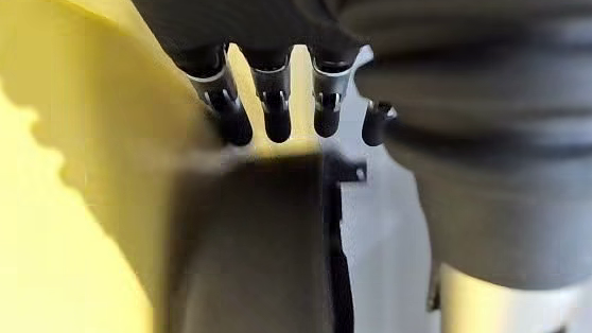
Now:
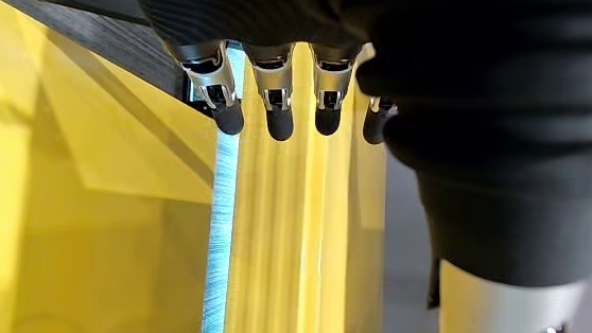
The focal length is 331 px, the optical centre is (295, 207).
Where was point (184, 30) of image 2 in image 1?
on the gripper
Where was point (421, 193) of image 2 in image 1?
on the gripper
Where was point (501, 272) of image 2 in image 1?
on the gripper
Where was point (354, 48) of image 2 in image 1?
on the gripper
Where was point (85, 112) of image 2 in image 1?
out of view
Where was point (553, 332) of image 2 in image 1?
on the gripper
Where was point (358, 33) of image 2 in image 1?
on the gripper
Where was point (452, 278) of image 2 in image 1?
on the gripper
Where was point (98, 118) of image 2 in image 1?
out of view
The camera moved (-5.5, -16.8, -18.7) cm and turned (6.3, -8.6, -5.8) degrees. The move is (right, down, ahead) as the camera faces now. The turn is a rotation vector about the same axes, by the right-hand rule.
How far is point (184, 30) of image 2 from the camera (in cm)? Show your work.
Same point in image 1: it moves with the camera, so can't triangulate
Depth ≈ 8.4 cm
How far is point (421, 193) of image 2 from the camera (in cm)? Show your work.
Same point in image 1: it moves with the camera, so can't triangulate
Depth ≈ 6.7 cm
